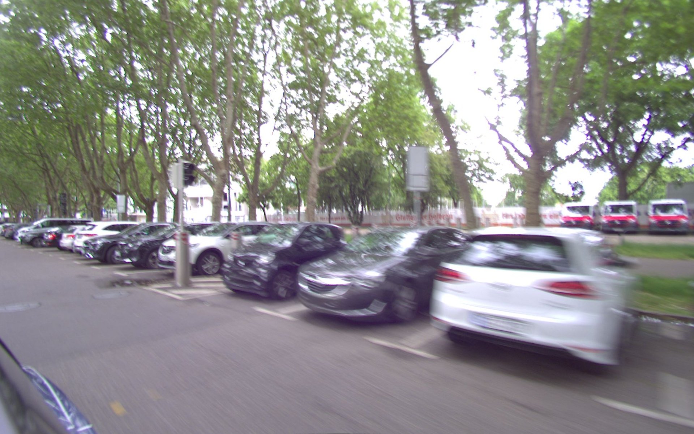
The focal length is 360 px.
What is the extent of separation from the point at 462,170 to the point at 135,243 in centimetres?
1025

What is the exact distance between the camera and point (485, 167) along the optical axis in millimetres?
44615

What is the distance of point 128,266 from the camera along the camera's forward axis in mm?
10346

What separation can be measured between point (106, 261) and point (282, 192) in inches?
1748

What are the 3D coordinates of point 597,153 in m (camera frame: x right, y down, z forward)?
(26.66, -6.35, 37.62)

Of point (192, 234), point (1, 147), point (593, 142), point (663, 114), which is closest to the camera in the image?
point (192, 234)

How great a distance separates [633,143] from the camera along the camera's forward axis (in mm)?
35405

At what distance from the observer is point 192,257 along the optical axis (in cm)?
881

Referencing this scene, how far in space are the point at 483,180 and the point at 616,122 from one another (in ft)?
63.2

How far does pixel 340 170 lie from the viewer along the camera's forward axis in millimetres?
48203

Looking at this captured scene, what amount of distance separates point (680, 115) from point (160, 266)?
95.7 feet

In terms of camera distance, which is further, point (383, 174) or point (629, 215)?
point (383, 174)

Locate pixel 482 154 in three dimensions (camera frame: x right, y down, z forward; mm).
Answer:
(17140, -7216, 43778)

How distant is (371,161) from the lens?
41.9 meters

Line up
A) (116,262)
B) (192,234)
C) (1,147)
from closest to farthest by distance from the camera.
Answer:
1. (192,234)
2. (116,262)
3. (1,147)

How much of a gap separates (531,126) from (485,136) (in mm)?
32465

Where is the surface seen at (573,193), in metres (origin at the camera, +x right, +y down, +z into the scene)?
(23.52, -2.17, 36.58)

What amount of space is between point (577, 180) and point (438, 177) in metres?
13.6

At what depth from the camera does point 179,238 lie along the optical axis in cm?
1009

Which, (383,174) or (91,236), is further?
(383,174)

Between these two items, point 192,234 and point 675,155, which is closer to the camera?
point 192,234

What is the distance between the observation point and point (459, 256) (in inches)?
188

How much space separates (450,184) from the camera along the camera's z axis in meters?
40.8
